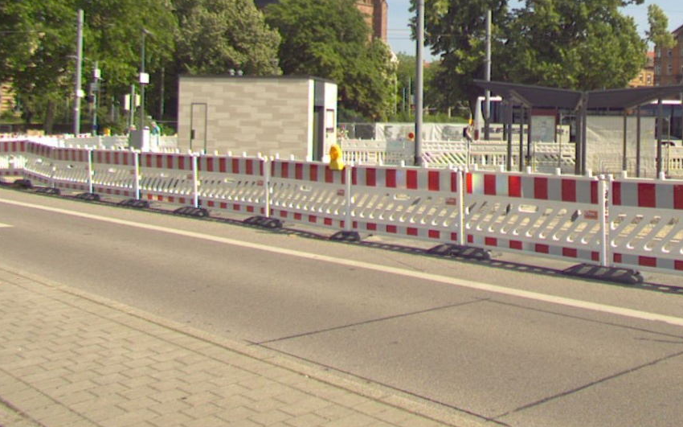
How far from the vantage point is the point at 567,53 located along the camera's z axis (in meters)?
56.9

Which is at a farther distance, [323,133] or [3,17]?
[3,17]

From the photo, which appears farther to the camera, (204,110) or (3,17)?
(3,17)

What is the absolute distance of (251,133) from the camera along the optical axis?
22.2 m

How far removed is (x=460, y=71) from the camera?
5698 centimetres

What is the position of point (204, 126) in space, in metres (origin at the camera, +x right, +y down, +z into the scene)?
(-3.64, -2.34, 22.59)

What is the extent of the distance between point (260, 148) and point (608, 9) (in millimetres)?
39769

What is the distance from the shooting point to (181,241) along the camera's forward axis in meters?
11.5

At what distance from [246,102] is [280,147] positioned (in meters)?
1.54

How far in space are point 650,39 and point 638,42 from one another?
2411 millimetres

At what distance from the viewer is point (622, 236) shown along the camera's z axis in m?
11.7

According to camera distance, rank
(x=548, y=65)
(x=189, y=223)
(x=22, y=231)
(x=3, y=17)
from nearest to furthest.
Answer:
(x=22, y=231) < (x=189, y=223) < (x=548, y=65) < (x=3, y=17)

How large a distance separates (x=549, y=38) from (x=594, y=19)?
3.70 meters

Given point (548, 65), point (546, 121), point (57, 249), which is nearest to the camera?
point (57, 249)

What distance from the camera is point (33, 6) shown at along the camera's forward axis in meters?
62.0

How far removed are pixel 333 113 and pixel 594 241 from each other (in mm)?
13968

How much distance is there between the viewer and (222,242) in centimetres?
1145

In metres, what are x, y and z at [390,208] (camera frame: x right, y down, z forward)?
(0.98, -0.09, 15.78)

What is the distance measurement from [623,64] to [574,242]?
158 ft

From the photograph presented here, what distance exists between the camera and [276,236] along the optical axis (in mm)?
12284

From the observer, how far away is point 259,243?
11466 mm

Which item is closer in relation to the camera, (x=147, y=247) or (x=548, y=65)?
(x=147, y=247)

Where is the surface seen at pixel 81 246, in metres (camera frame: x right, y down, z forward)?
(-3.20, 0.36, 10.93)
